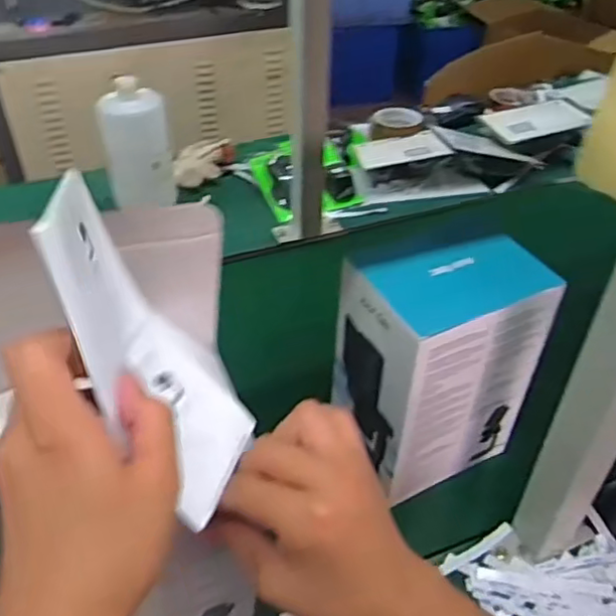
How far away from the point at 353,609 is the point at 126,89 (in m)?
0.82

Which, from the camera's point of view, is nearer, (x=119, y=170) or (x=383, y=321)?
(x=383, y=321)

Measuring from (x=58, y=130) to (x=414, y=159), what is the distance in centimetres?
133.4

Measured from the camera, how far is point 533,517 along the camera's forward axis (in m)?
0.57

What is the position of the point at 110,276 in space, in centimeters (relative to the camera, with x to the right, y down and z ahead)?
(-9.9, -1.6, 32.2)

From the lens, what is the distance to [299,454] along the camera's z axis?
1.188ft

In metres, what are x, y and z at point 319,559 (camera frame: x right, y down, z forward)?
(0.006, 0.128, 0.330)

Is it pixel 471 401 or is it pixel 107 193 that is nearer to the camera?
pixel 471 401

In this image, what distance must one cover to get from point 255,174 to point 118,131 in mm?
245

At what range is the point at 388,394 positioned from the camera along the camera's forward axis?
0.55 m

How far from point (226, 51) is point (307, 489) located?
5.832ft

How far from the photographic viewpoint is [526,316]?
1.745 feet

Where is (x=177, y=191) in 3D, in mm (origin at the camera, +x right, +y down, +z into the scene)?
(-215, -191, 1065)

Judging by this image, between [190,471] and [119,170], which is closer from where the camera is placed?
[190,471]

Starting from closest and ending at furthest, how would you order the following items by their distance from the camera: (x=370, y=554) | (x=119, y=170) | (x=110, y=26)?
(x=370, y=554) < (x=119, y=170) < (x=110, y=26)

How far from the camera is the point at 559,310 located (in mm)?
557

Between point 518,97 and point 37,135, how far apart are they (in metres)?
1.43

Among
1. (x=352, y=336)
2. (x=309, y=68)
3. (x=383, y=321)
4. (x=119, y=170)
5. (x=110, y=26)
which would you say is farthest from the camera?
(x=110, y=26)

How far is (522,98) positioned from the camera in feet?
4.26

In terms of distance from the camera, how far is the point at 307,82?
2.666ft

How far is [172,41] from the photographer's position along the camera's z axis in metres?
1.93

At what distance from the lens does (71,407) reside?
0.886ft

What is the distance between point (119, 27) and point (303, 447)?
1860mm
